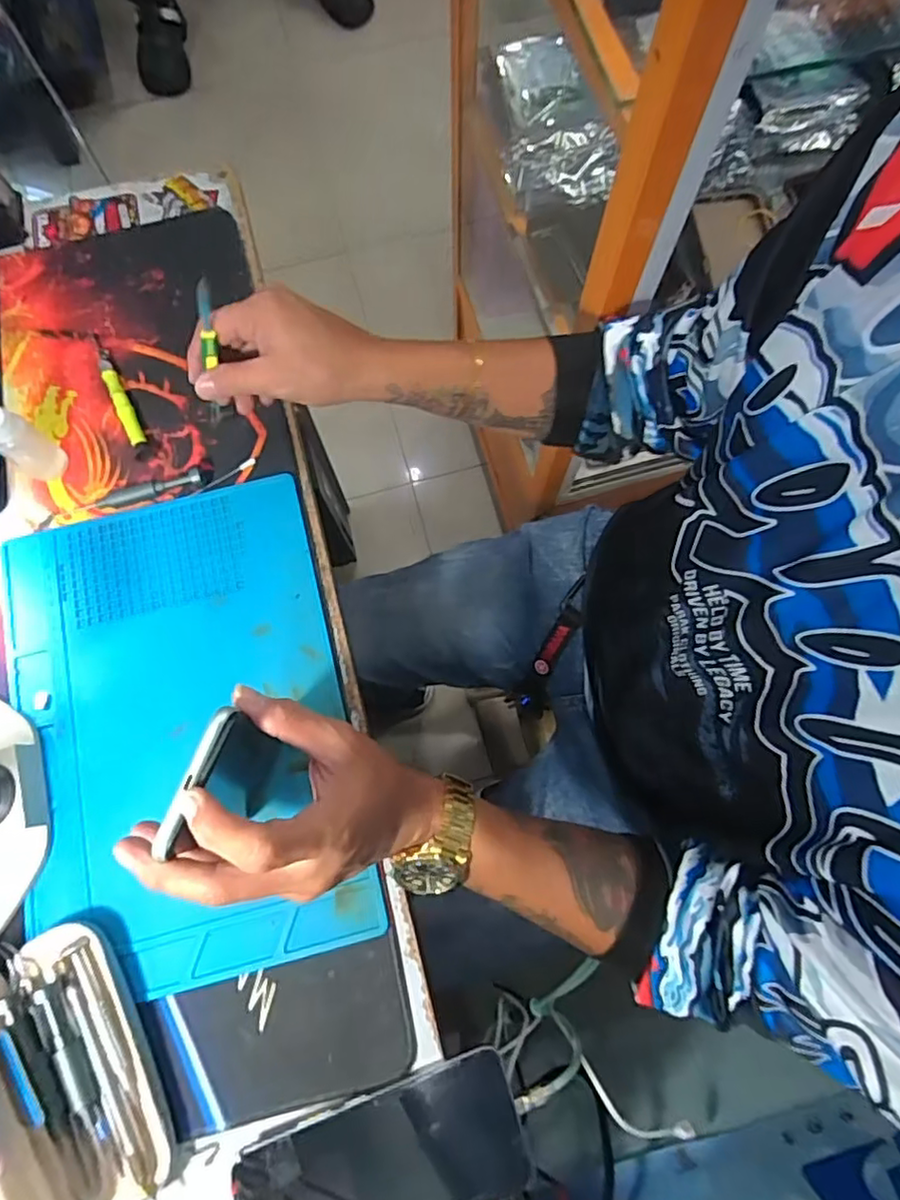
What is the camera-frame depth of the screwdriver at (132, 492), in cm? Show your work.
Edge pixels: (76, 509), (204, 474)
Actual span parallel to the image plane: about 10.4 cm
Apparent span = sqrt((204 - 76)^2 + (509 - 474)^2) = 133 px
Focal length: about 610 px
Distance = focal length * actual span / apparent span = 610 * 10.4 / 133 = 47.7 cm
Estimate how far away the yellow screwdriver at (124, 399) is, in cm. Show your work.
Edge pixels: (98, 350), (143, 451)
Actual span parallel to the image plane: about 9.0 cm
Apparent span = sqrt((143 - 98)^2 + (451 - 350)^2) = 111 px
Distance = focal length * actual span / apparent span = 610 * 9.0 / 111 = 49.5 cm
